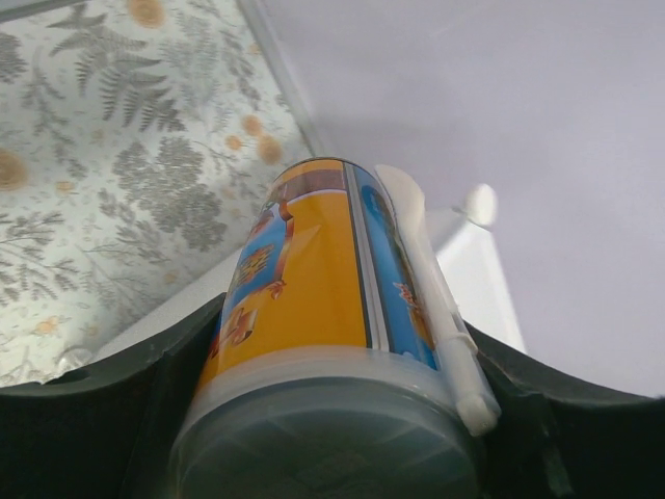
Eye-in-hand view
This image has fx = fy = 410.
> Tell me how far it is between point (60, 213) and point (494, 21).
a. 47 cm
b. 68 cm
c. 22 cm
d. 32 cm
a
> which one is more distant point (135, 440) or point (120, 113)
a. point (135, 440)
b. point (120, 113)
b
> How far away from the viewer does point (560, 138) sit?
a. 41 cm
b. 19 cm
a
